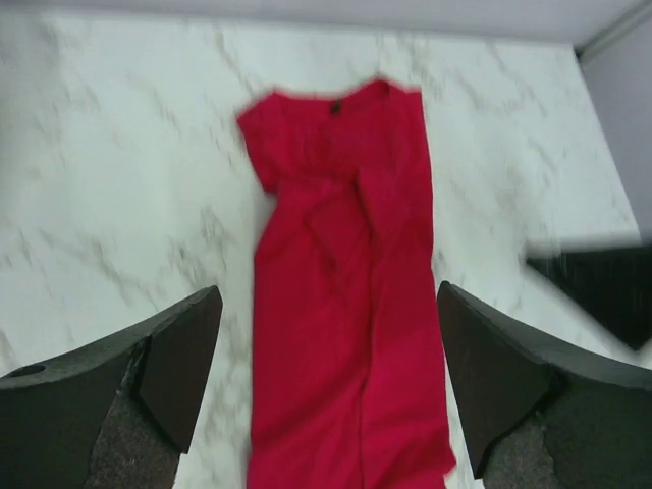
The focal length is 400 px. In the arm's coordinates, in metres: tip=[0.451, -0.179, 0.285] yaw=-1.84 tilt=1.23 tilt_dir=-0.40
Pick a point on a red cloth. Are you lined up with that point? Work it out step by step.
Red cloth: at (349, 415)
Going straight down, the gripper lands at: (238, 347)
Offset right in the picture ~ 0.115 m
Offset up in the picture ~ -0.065 m
Picture right, in the arm's axes = (cos(yaw), sin(yaw)) = (cos(-1.84), sin(-1.84)) = (-0.266, -0.964)
Picture up, in the arm's axes = (-sin(yaw), cos(yaw)) = (0.964, -0.266)
Move = offset right * picture right + offset up * picture up = 0.115 * (-0.266, -0.964) + (-0.065) * (0.964, -0.266) = (-0.093, -0.094) m
New position = tip + move = (0.451, -0.179) + (-0.093, -0.094) = (0.358, -0.273) m
Distance to move = sqrt((-0.093)**2 + (-0.094)**2) = 0.132 m
Lined up (within 0.02 m)? 0.132 >= 0.02, so no
